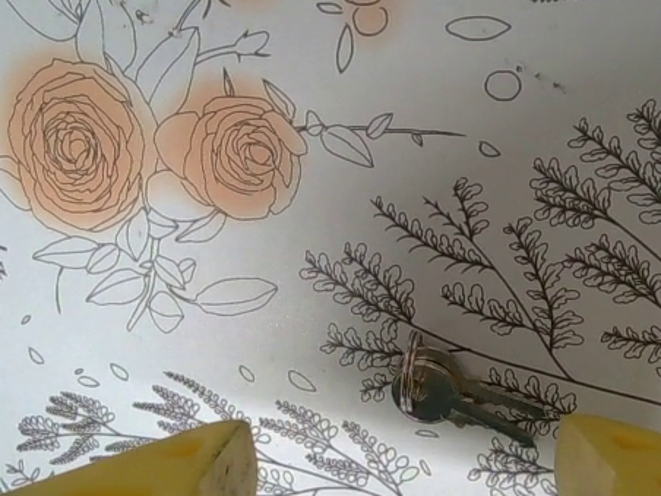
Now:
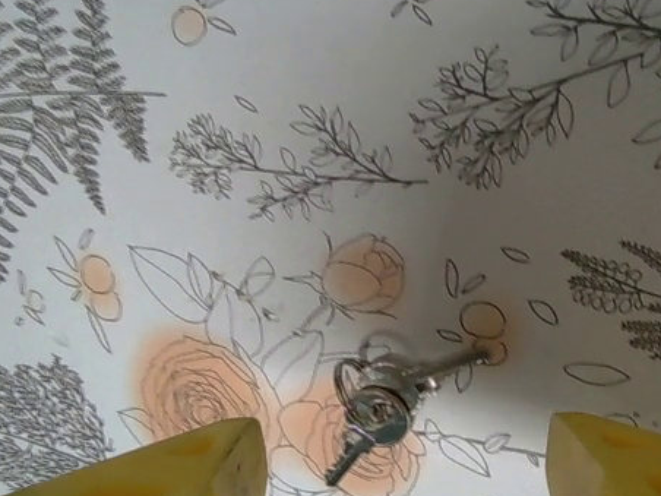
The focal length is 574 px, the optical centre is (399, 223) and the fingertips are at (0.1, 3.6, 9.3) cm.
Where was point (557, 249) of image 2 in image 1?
out of view
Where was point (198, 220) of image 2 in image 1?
out of view
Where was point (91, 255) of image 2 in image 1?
out of view
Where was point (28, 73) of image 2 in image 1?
out of view
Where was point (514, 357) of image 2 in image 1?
[394, 22]
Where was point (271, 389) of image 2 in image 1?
[146, 106]
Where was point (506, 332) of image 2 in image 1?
out of view
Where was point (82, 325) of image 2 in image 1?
out of view
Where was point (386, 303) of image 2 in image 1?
out of view
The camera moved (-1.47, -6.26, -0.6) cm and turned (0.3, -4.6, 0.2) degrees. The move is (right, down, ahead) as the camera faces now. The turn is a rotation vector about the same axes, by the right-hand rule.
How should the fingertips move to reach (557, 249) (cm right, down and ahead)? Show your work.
Same point in image 1: out of view, so can't triangulate
Estimated depth ≈ 10.5 cm
Right of the camera = (x - centre x) * depth / focal length = (557 - 399) * 10.5 / 574 = 2.9 cm
Down from the camera = (y - centre y) * depth / focal length = (249 - 223) * 10.5 / 574 = 0.5 cm
Offset = (right, down, depth) - fingertips = (2.9, 0.5, 10.5) - (0.1, 3.6, 9.3) = (2.8, -3.1, 1.2) cm
Between the fingers? no
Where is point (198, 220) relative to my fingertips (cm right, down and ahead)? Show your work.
Same point in image 1: out of view, so can't triangulate
Estimated depth ≈ 13.0 cm
Right of the camera = (x - centre x) * depth / focal length = (198 - 399) * 13.0 / 574 = -4.6 cm
Down from the camera = (y - centre y) * depth / focal length = (220 - 223) * 13.0 / 574 = -0.1 cm
Offset = (right, down, depth) - fingertips = (-4.6, -0.1, 13.0) - (0.1, 3.6, 9.3) = (-4.7, -3.7, 3.7) cm
Between the fingers? no
